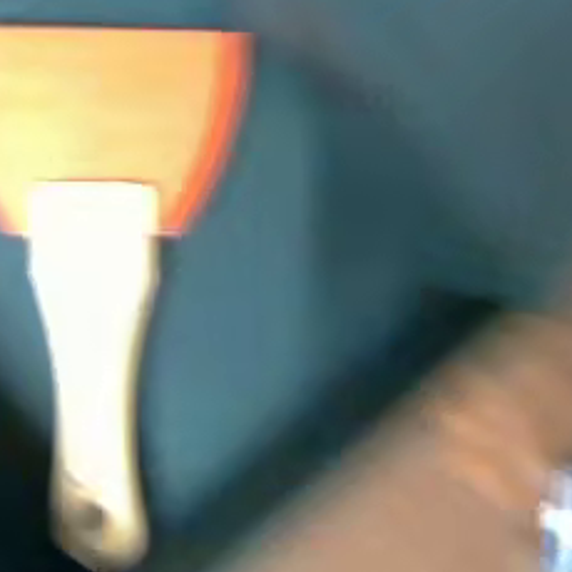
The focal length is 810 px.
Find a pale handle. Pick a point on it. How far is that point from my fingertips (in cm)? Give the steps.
Where the fingertips would meet: at (251, 494), depth: about 9.5 cm
Pale handle: at (93, 217), depth: about 27.3 cm
Forward = object depth - fingertip depth = 27.3 - 9.5 = 17.8 cm
Right of the fingertips: about -5.4 cm
Down from the fingertips: about -2.8 cm
Straight-line distance = sqrt(forward^2 + right^2 + down^2) = sqrt(17.8^2 + (-5.4)^2 + (-2.8)^2) = 18.8 cm
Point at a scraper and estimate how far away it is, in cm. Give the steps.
Pixel: (88, 110)
Edges: (77, 557), (91, 28)
Apparent size = sqrt((91 - 77)^2 + (557 - 28)^2) = 529 px
Physical size: about 18.5 cm
Distance from the camera = focal length * physical size / apparent size = 810 * 18.5 / 529 = 28.3 cm
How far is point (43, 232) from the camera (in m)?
0.272
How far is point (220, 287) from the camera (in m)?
0.295
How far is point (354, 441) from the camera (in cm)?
26.1
